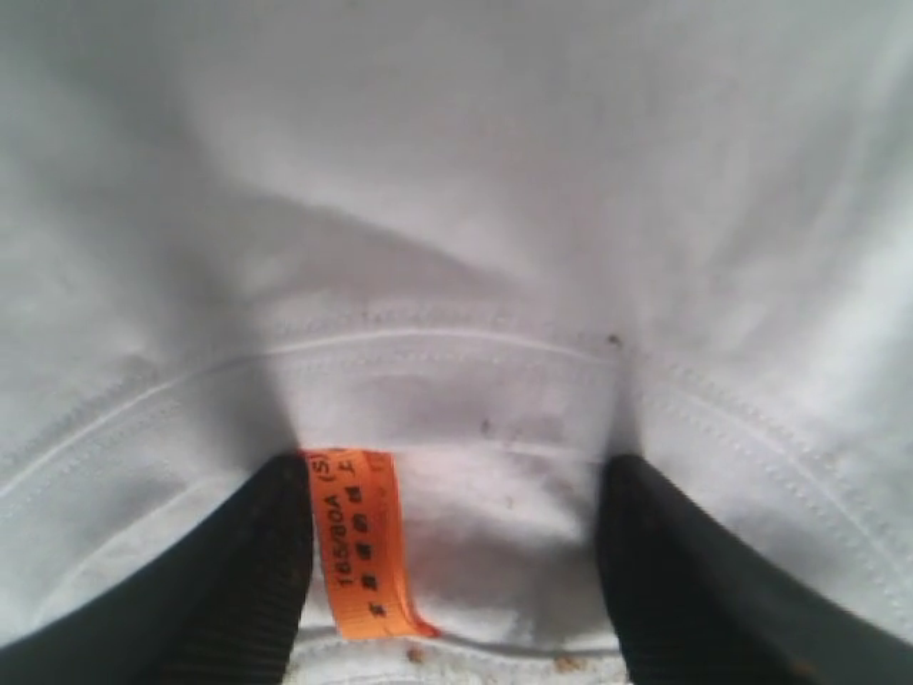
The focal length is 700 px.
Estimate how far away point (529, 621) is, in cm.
11.4
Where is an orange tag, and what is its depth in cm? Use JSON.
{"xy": [353, 481], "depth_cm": 10.6}
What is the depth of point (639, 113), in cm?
9.3
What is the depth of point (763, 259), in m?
0.098
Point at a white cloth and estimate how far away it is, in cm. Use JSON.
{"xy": [357, 221], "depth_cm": 9.9}
